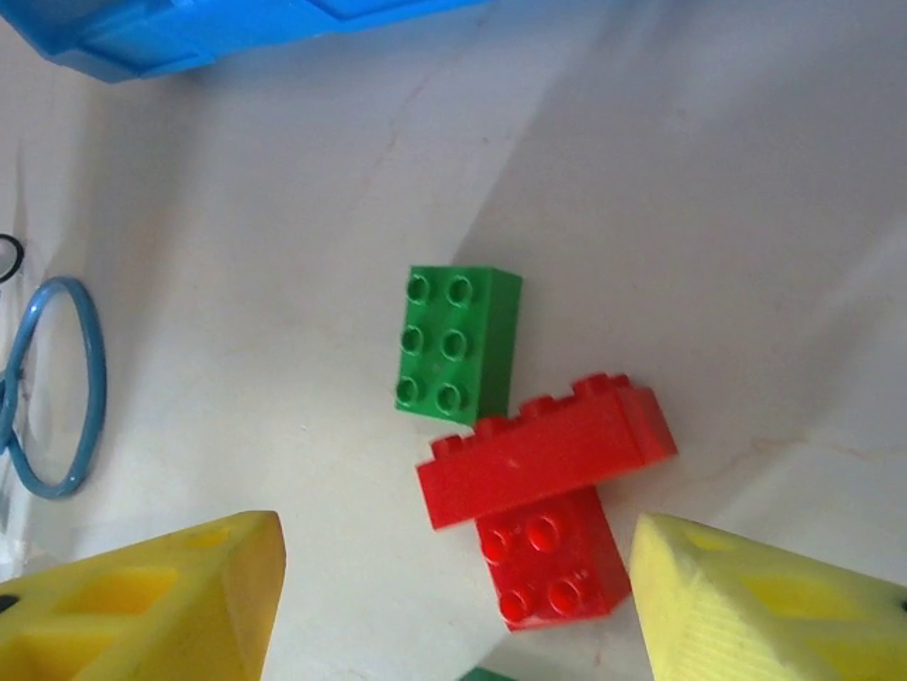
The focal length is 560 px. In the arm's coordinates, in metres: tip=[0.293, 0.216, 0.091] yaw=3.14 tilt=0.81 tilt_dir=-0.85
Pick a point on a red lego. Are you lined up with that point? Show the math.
Red lego: pixel (577, 440)
Spot straight below the gripper: (571, 499)
Offset right in the image ≈ 0.002 m
Offset up in the image ≈ 0.014 m
Image right, in the arm's axes = (cos(yaw), sin(yaw)) = (cos(3.14), sin(3.14)) = (-1.000, 0.002)
Image up, in the arm's axes = (-sin(yaw), cos(yaw)) = (-0.002, -1.000)
Move = offset right × image right + offset up × image up = 0.002 × (-1.000, 0.002) + 0.014 × (-0.002, -1.000) = (-0.002, -0.014) m
New position = tip + move = (0.293, 0.216) + (-0.002, -0.014) = (0.291, 0.202) m
Distance to move = √((-0.002)² + (-0.014)²) = 0.014 m
Lined up (within 0.02 m)? 0.014 < 0.02, so yes
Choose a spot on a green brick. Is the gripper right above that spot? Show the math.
Green brick: pixel (458, 336)
Spot straight below the gripper: (571, 499)
Offset right in the image ≈ -0.040 m
Offset up in the image ≈ 0.042 m
Image right, in the arm's axes = (cos(yaw), sin(yaw)) = (cos(3.14), sin(3.14)) = (-1.000, 0.002)
Image up, in the arm's axes = (-sin(yaw), cos(yaw)) = (-0.002, -1.000)
Move = offset right × image right + offset up × image up = -0.040 × (-1.000, 0.002) + 0.042 × (-0.002, -1.000) = (0.040, -0.042) m
New position = tip + move = (0.293, 0.216) + (0.040, -0.042) = (0.333, 0.174) m
Distance to move = √(0.040² + (-0.042)²) = 0.058 m
Lined up (within 0.02 m)? 0.058 ≥ 0.02, so no
